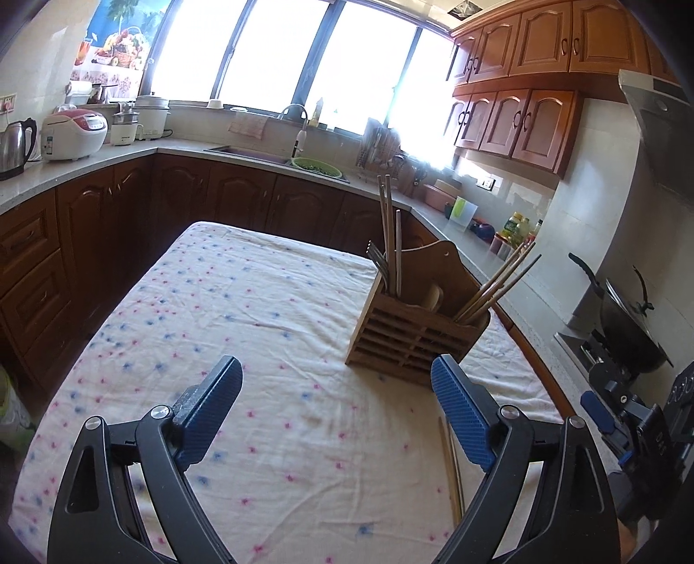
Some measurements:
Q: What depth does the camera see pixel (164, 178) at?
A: 112.8 cm
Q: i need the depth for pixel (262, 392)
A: 26.2 cm
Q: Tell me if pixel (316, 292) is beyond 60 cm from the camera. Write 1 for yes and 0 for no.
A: 0
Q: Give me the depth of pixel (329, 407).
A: 27.3 cm
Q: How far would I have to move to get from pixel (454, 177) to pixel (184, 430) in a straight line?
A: 221.9 cm
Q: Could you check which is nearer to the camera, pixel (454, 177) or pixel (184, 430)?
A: pixel (184, 430)
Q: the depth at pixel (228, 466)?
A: 18.0 cm
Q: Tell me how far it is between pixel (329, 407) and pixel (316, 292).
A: 22.4 cm
